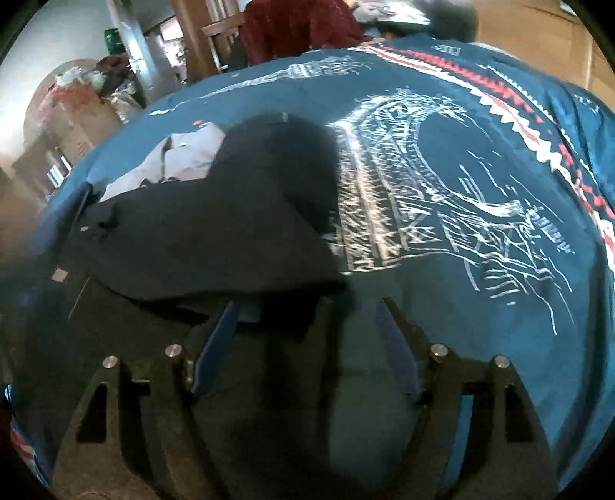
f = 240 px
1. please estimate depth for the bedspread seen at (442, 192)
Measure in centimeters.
About 18.8 cm.
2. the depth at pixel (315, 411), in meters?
About 0.119 m.
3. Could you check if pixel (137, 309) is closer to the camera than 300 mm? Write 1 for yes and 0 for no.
1
